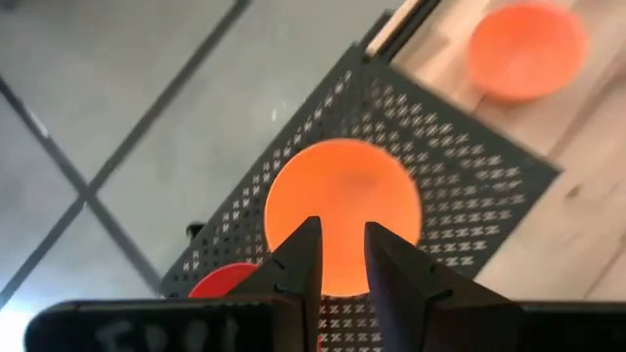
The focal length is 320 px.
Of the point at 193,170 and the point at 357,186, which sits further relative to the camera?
the point at 193,170

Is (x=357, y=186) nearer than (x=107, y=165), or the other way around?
(x=357, y=186)

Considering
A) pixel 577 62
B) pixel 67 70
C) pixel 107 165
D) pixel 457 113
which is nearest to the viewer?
pixel 457 113

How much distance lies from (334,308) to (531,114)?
335mm

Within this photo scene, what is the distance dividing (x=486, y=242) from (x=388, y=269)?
0.21 m

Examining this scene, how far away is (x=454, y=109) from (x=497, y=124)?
15.7 cm

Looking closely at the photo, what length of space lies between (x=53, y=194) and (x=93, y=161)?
0.30 meters

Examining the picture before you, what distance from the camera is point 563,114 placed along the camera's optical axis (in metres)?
0.38

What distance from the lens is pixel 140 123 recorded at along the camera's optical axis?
161.7 cm

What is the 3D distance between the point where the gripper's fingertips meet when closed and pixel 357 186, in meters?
0.15

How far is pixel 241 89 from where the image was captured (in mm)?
1493

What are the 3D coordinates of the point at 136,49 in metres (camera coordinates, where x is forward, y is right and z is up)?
(1.726, -0.986, 0.713)

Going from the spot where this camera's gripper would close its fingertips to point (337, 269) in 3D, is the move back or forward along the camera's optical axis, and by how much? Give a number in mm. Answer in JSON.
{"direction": "forward", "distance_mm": 131}

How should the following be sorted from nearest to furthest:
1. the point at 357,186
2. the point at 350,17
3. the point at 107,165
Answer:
the point at 357,186
the point at 350,17
the point at 107,165

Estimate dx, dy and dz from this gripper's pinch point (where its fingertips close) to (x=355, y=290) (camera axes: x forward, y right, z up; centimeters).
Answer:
(11.9, 1.9, -6.2)

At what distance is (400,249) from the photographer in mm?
82

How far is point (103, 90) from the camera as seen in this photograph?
172.9cm

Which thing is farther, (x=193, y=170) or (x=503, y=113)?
(x=193, y=170)

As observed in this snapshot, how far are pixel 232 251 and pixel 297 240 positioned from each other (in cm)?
23.8

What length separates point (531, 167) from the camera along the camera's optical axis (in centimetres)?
25.5

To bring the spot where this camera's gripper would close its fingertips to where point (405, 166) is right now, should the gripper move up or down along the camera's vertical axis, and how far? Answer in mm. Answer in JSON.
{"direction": "up", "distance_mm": 30}

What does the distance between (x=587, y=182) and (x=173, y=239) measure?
4.818 feet

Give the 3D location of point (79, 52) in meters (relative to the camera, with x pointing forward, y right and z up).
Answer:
(1.838, -1.386, 0.744)

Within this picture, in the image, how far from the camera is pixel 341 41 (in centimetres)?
140.6

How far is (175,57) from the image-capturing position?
5.381 feet

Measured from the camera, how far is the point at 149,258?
145.4cm

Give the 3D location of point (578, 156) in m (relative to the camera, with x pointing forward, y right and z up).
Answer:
(0.367, 0.308, 0.026)
